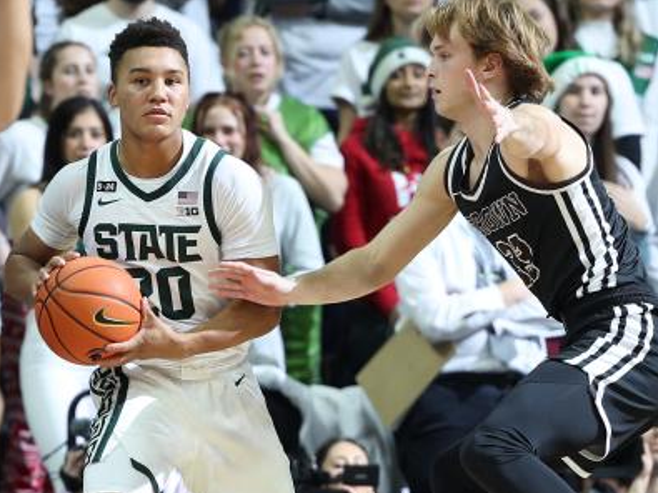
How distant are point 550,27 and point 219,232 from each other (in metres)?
6.99

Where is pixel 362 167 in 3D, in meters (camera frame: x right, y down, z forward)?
(0.15, -0.35, 20.84)

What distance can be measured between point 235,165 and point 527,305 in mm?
5097

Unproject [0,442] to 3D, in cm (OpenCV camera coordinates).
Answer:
(-139, 83, 2012)

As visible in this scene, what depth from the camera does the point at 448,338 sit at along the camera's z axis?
19.2 meters

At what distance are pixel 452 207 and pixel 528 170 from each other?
20.4 inches

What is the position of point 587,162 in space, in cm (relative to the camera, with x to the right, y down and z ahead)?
(76, -25, 1395)

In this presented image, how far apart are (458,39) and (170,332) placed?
4.09 feet

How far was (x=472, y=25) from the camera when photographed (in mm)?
14210

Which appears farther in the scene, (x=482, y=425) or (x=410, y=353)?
(x=410, y=353)

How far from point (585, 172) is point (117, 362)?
1.49m

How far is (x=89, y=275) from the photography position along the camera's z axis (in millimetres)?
13600

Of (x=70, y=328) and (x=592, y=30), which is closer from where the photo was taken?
(x=70, y=328)

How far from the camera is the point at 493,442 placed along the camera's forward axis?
13.2 metres

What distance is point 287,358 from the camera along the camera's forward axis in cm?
2075

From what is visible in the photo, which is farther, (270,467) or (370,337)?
(370,337)

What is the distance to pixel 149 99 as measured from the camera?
1446 cm

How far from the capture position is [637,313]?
14089 mm

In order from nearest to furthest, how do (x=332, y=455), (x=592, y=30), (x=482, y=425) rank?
1. (x=482, y=425)
2. (x=332, y=455)
3. (x=592, y=30)

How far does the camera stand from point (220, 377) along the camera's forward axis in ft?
47.9

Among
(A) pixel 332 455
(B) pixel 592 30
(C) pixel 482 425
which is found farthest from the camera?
(B) pixel 592 30

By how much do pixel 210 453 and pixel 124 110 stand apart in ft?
3.63

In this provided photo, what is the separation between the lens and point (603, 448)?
13911 mm
